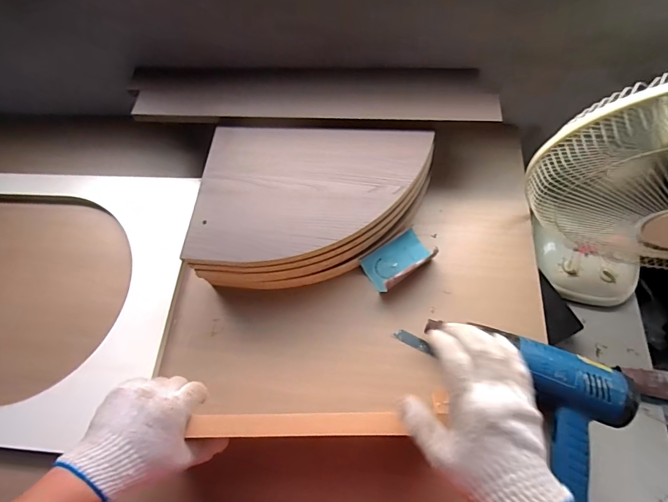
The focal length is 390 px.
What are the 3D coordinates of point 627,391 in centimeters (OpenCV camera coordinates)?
(36.8, 17.6, 49.4)

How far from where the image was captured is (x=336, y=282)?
2.202 ft

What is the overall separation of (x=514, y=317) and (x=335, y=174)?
36.2 cm

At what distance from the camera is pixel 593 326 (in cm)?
79.4

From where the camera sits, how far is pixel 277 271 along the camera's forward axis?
1.959ft

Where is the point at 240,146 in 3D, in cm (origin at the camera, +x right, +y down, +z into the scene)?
(-15.7, -17.7, 65.5)

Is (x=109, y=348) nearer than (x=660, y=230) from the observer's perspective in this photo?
No

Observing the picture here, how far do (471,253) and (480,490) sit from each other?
0.411 metres

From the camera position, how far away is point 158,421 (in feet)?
1.342

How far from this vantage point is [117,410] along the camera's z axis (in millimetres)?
417

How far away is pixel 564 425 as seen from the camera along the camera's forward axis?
51.0 cm

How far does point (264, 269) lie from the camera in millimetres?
585

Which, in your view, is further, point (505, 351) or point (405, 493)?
point (405, 493)

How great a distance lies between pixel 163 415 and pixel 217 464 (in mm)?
183

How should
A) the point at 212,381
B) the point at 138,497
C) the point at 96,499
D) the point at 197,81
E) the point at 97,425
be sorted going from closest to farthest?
the point at 96,499 → the point at 97,425 → the point at 138,497 → the point at 212,381 → the point at 197,81

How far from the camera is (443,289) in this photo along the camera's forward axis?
64.6 centimetres

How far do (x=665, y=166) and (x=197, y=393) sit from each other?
2.211 feet

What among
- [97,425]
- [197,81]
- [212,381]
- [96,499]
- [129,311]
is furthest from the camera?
[197,81]

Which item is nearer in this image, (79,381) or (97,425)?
(97,425)

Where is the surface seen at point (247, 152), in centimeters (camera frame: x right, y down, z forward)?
(-14.5, -16.5, 65.1)

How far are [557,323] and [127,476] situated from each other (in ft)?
2.417

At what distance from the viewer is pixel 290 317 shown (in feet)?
2.152

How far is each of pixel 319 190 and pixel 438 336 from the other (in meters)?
0.315
